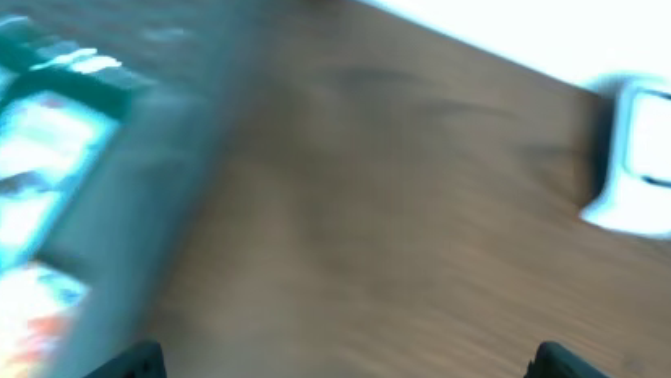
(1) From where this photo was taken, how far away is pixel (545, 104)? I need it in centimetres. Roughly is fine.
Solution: 55
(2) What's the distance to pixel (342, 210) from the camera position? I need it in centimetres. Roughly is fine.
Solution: 47
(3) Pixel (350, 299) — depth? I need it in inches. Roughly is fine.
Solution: 17
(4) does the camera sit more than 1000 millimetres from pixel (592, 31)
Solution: No
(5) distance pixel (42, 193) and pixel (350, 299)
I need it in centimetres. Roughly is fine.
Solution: 25
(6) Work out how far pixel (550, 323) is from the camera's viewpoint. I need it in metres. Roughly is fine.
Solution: 0.47
